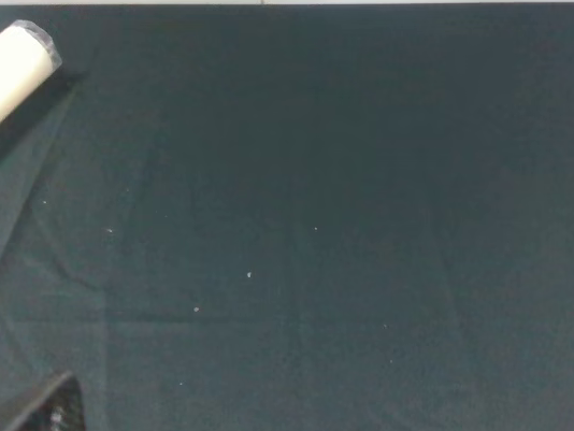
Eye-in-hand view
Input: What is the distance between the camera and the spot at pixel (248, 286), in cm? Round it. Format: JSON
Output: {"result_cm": 43}
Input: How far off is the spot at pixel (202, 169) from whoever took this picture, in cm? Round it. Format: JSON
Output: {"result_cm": 51}
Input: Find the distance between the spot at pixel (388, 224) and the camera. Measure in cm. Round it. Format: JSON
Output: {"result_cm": 46}
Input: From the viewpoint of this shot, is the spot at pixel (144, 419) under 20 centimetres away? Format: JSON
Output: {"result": false}
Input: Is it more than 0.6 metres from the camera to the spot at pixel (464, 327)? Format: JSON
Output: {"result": false}
